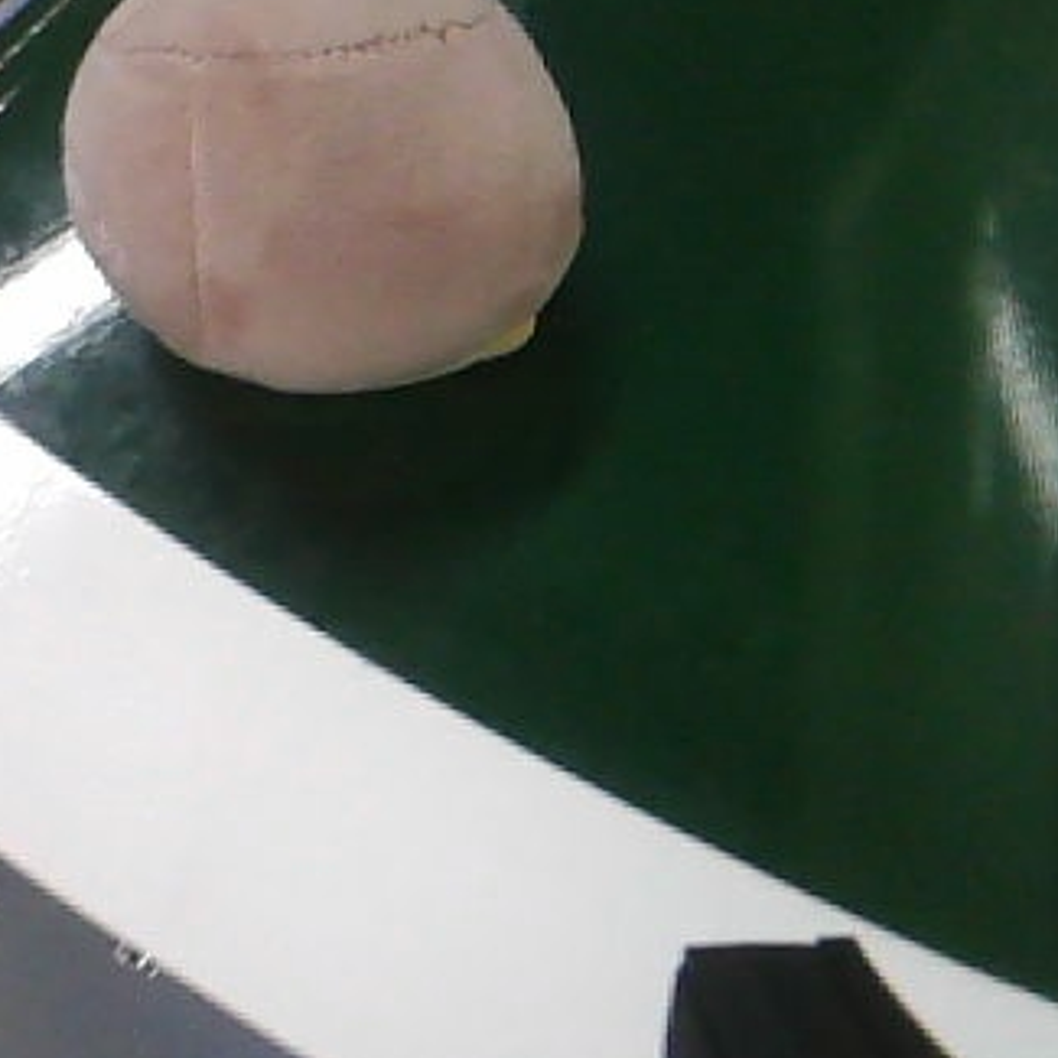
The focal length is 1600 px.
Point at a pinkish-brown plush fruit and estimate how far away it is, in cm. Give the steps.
Location: (323, 164)
Endpoints: (66, 162), (577, 162)
Apparent span = 577 - 66 = 511 px
True span ~ 8.9 cm
Distance from the camera = focal length * true span / apparent span = 1600 * 8.9 / 511 = 27.9 cm
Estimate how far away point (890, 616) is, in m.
0.304
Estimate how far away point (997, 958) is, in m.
0.283
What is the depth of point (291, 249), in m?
0.268
